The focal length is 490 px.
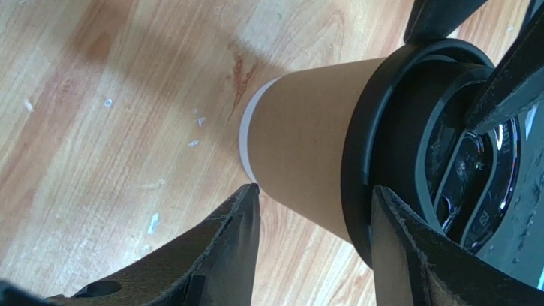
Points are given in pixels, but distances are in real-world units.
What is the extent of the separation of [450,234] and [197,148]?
0.11 m

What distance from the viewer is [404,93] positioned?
0.482 ft

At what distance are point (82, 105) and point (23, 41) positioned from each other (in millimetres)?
29

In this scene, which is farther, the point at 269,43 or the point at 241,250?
the point at 269,43

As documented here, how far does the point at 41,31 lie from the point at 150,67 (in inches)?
1.61

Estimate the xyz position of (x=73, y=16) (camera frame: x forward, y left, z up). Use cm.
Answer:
(18.3, 7.2, 5.0)

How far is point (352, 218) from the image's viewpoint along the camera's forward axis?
0.495 feet

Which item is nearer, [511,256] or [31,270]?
[31,270]

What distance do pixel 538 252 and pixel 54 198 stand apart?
39.8 centimetres

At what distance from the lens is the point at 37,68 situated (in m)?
0.18

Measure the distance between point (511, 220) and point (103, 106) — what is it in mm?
334

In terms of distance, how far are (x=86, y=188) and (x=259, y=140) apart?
2.76 inches

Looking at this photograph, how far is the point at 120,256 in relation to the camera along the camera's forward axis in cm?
20.6

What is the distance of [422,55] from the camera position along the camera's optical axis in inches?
6.02

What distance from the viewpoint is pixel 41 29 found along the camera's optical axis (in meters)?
0.18

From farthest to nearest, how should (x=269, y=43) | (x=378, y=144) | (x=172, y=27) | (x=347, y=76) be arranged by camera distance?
(x=269, y=43) > (x=172, y=27) > (x=347, y=76) > (x=378, y=144)

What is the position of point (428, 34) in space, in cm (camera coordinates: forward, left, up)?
(16.0, -5.3, 4.0)

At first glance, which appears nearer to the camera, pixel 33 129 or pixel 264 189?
pixel 33 129

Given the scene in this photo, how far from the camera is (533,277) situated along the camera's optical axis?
41.8 centimetres

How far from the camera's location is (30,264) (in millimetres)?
188

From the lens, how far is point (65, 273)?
195 millimetres

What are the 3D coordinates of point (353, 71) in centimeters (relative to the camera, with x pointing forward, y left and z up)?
(17.0, -2.9, 2.9)

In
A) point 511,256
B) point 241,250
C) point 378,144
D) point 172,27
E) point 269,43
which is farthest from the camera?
point 511,256
